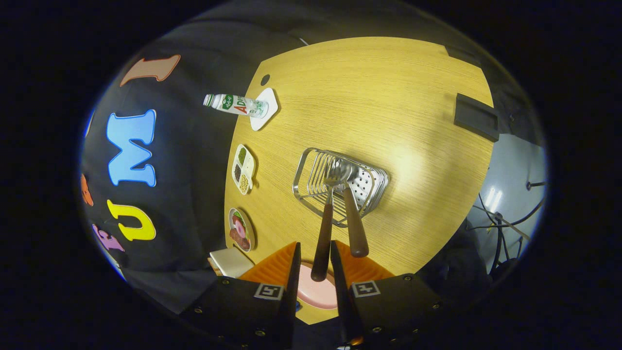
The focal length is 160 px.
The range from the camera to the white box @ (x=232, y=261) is 0.533 metres.
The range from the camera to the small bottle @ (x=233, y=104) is 0.370 metres.
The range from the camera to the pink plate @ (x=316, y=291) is 0.325 metres.
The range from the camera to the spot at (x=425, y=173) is 0.181 metres.
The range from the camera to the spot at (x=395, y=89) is 0.203 metres.
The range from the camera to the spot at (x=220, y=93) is 0.537 metres.
